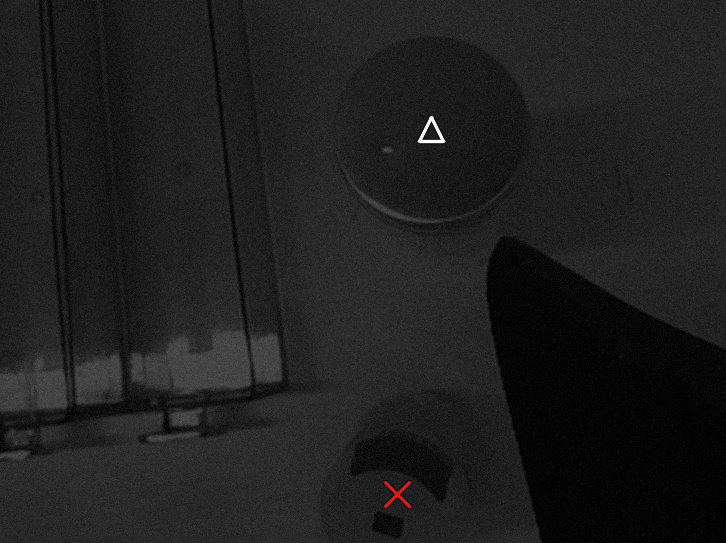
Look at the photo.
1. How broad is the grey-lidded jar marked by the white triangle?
about 0.057 m
